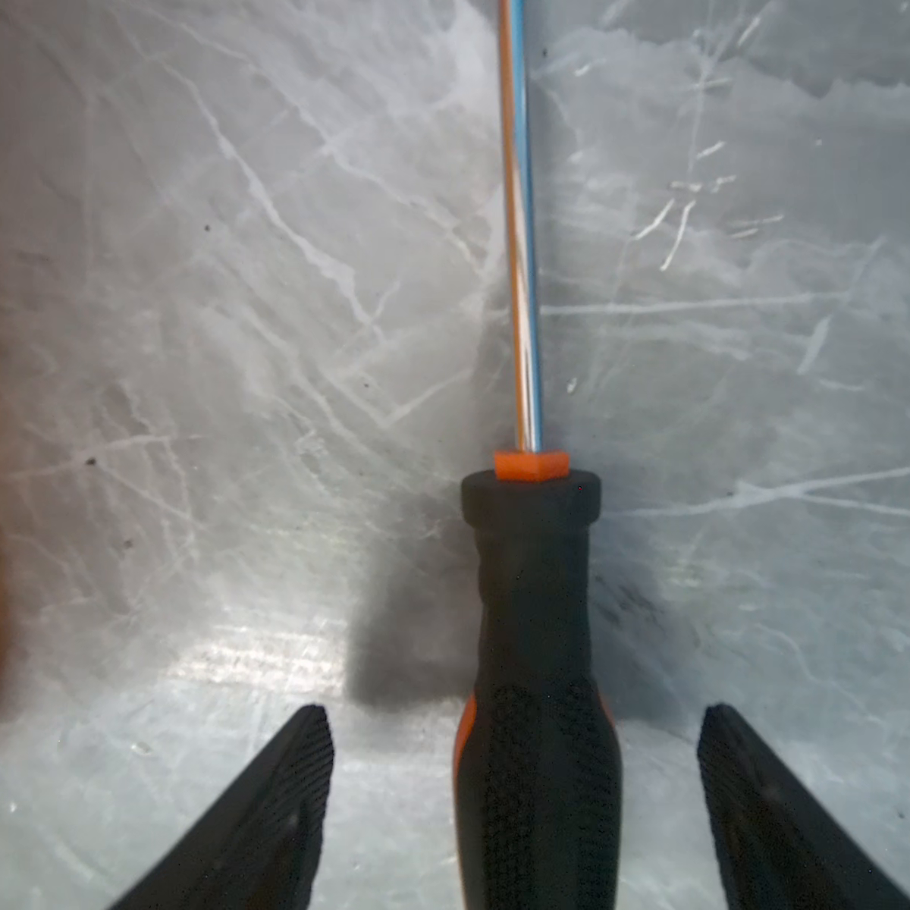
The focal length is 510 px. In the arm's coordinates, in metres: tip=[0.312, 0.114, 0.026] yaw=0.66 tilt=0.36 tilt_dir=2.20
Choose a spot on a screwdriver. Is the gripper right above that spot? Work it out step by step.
Screwdriver: pixel (535, 631)
Spot straight below the gripper: (523, 733)
Gap right in the picture ≈ 0.002 m
Gap up in the picture ≈ 0.022 m
Picture right, in the arm's axes = (cos(yaw), sin(yaw)) = (cos(0.66), sin(0.66)) = (0.790, 0.613)
Picture up, in the arm's axes = (-sin(yaw), cos(yaw)) = (-0.613, 0.790)
Move = gap right × picture right + gap up × picture up = 0.002 × (0.790, 0.613) + 0.022 × (-0.613, 0.790) = (-0.012, 0.019) m
Target = tip + move = (0.312, 0.114) + (-0.012, 0.019) = (0.300, 0.133) m
Distance to move = √((-0.012)² + 0.019²) = 0.022 m
Lined up (within 0.02 m)? 0.022 ≥ 0.02, so no
